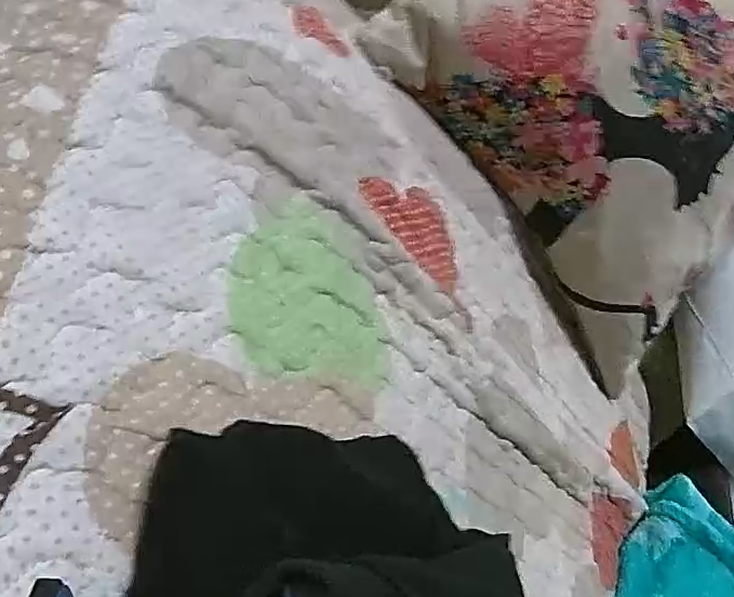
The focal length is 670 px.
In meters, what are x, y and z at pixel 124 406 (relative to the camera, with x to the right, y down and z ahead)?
(-0.068, 0.030, 0.178)

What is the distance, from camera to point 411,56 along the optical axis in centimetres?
40.8

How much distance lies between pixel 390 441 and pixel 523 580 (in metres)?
0.202

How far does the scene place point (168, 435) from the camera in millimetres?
184

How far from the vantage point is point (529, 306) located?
18.97 inches

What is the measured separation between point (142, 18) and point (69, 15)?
31 millimetres

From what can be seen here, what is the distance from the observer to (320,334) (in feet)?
0.854

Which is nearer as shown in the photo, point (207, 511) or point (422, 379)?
point (207, 511)

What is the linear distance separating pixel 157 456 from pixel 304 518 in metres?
0.047

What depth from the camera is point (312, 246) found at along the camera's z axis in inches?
10.95

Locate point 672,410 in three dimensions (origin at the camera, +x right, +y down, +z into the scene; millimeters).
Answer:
(367, 110, 720)

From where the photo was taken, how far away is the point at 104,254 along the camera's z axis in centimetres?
19.4

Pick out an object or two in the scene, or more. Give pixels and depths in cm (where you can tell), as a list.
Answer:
- black pants (289, 549)
- floral cushion (613, 95): 41.7 cm

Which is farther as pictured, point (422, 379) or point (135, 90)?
point (422, 379)

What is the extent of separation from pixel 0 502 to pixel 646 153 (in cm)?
44.9

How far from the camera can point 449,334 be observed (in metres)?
0.348

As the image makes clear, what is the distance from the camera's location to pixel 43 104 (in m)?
0.207

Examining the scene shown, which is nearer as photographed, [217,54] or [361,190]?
[217,54]
